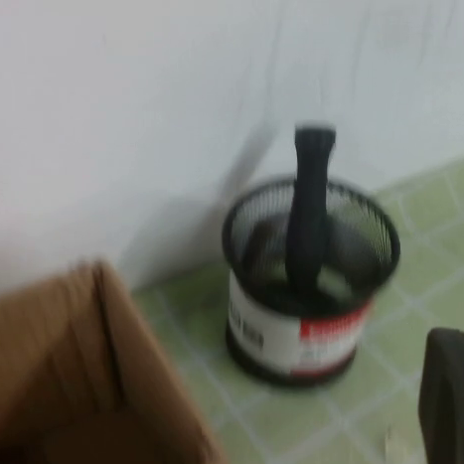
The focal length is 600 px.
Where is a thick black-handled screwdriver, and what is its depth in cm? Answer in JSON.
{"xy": [309, 199], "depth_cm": 31.3}
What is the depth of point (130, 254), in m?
0.369
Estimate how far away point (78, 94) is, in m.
0.277
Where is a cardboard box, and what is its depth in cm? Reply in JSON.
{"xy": [52, 378], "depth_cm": 29.4}
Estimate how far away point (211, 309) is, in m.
0.386
